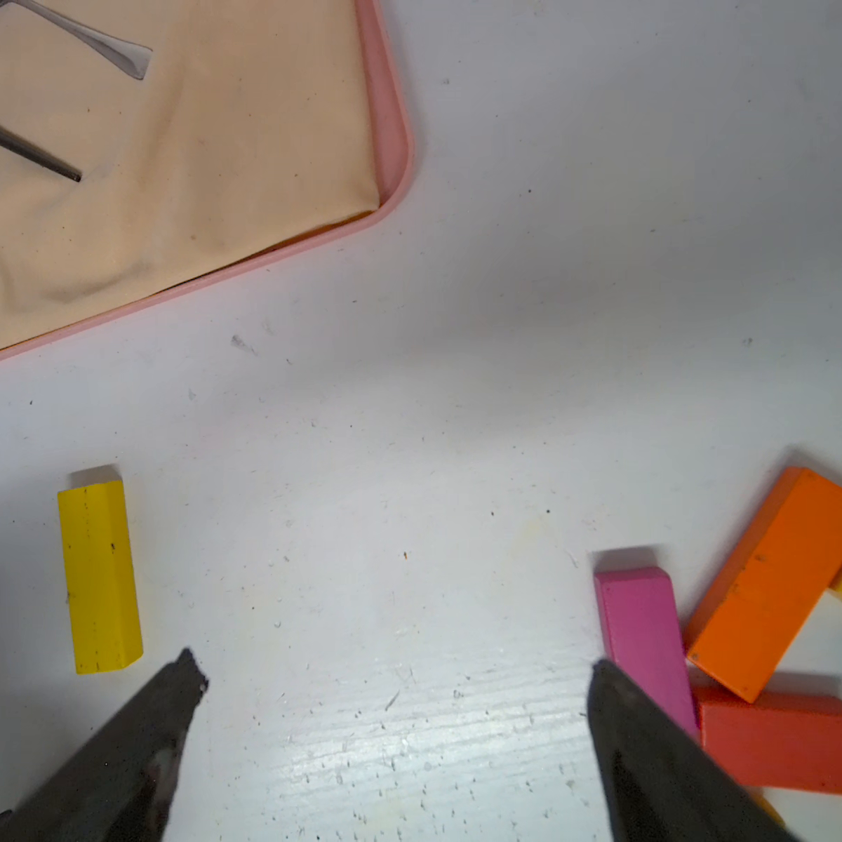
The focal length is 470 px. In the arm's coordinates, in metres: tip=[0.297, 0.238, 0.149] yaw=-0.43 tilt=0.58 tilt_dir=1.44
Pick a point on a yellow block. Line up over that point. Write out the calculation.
Yellow block: at (97, 553)
Where the gripper would land: (435, 555)
Offset right in the image ≈ -0.174 m
Offset up in the image ≈ -0.003 m
Image right, in the arm's axes = (cos(yaw), sin(yaw)) = (cos(-0.43), sin(-0.43)) = (0.909, -0.417)
Image up, in the arm's axes = (-sin(yaw), cos(yaw)) = (0.417, 0.909)
Move = offset right × image right + offset up × image up = -0.174 × (0.909, -0.417) + (-0.003) × (0.417, 0.909) = (-0.159, 0.070) m
Goal = tip + move = (0.297, 0.238) + (-0.159, 0.070) = (0.138, 0.308) m
Distance to move = √((-0.159)² + 0.070²) = 0.174 m
Lined up already (within 0.02 m)? 0.174 ≥ 0.02, so no
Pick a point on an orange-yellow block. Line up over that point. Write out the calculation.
Orange-yellow block: at (808, 524)
Where the gripper would land: (435, 555)
Offset right in the image ≈ 0.153 m
Offset up in the image ≈ 0.019 m
Image right, in the arm's axes = (cos(yaw), sin(yaw)) = (cos(-0.43), sin(-0.43)) = (0.909, -0.417)
Image up, in the arm's axes = (-sin(yaw), cos(yaw)) = (0.417, 0.909)
Move = offset right × image right + offset up × image up = 0.153 × (0.909, -0.417) + 0.019 × (0.417, 0.909) = (0.147, -0.047) m
Goal = tip + move = (0.297, 0.238) + (0.147, -0.047) = (0.444, 0.191) m
Distance to move = √(0.147² + (-0.047)²) = 0.154 m
Lined up already (within 0.02 m)? 0.154 ≥ 0.02, so no
